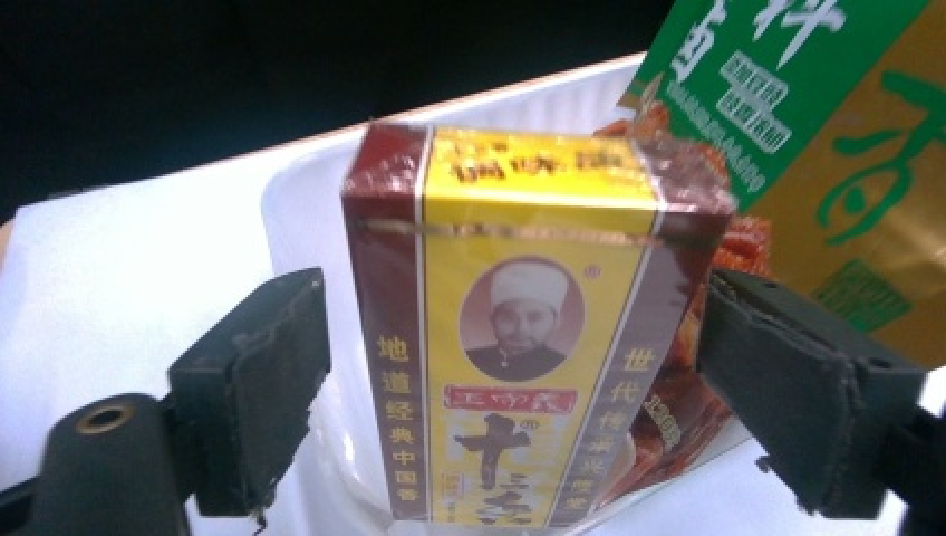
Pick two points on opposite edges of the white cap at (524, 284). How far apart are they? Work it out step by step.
Real size ≈ 1.3 cm
Edges: (491, 282), (565, 288)
Apparent size = √((565 − 491)² + (288 − 282)²) = 74 px
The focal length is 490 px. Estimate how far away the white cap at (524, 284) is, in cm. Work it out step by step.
Distance from the camera = focal length × real size ÷ apparent size = 490 × 1.3 ÷ 74 = 8.6 cm
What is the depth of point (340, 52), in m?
1.08
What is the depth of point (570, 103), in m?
0.22
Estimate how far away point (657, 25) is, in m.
1.34
